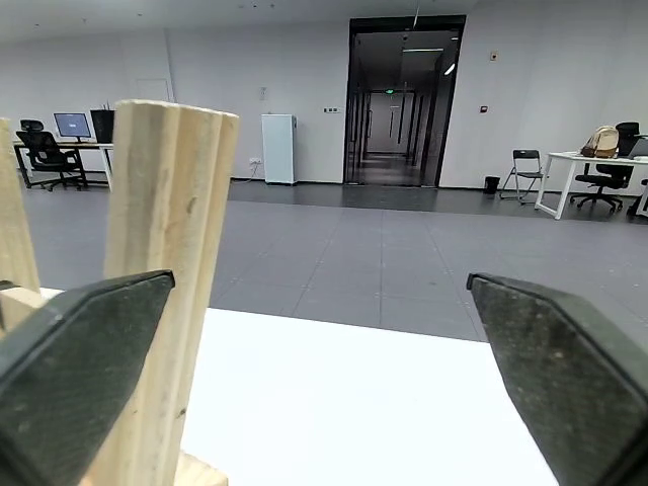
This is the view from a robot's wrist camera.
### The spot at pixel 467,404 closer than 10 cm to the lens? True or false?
false

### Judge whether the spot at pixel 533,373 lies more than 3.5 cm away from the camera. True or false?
true

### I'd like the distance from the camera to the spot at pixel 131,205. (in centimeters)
about 10 cm

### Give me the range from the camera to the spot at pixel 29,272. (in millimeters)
about 188 mm

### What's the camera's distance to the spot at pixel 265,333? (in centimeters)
about 37 cm

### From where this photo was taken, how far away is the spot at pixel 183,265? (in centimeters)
about 11 cm

